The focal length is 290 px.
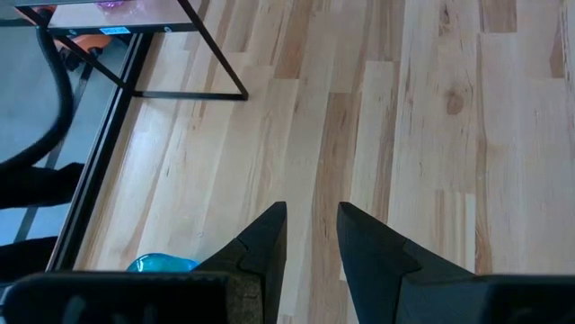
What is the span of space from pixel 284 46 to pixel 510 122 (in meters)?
0.305

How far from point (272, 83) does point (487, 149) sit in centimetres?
28.0

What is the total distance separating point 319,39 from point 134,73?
11.94 inches

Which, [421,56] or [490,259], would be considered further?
[421,56]

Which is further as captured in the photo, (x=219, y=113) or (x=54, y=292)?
(x=219, y=113)

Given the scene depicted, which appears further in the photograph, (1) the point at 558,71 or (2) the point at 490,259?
(1) the point at 558,71

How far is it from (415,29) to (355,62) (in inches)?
3.59

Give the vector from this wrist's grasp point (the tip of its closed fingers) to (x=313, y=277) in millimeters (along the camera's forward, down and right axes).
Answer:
(216, 107, 16)

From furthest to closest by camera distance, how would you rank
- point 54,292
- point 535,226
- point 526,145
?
point 526,145 > point 535,226 > point 54,292

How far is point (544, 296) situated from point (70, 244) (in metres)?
0.506

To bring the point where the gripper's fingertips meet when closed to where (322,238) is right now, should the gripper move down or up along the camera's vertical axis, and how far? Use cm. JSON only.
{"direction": "down", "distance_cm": 6.5}

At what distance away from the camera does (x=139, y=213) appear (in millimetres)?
402

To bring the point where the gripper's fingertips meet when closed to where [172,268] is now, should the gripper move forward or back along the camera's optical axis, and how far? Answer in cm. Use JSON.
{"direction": "forward", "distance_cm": 18.0}

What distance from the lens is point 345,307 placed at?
309mm

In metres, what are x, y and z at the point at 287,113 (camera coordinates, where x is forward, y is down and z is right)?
(0.395, -0.068, -0.003)

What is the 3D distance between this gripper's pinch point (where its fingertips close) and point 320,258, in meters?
0.238

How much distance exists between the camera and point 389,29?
39.7 centimetres

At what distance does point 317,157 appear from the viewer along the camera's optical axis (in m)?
0.366

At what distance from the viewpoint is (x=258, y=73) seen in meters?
0.425

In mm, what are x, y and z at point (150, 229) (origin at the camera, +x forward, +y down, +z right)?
(390, 88, -187)

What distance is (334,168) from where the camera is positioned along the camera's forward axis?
1.169 feet

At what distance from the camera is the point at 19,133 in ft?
5.753

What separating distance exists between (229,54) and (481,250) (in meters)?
0.417

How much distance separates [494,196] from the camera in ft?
1.004

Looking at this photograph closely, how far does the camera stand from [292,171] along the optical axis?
1.209ft

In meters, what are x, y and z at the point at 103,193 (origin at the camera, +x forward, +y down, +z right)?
(0.426, 0.043, -0.274)

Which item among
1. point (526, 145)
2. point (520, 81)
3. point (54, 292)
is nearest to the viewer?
point (54, 292)
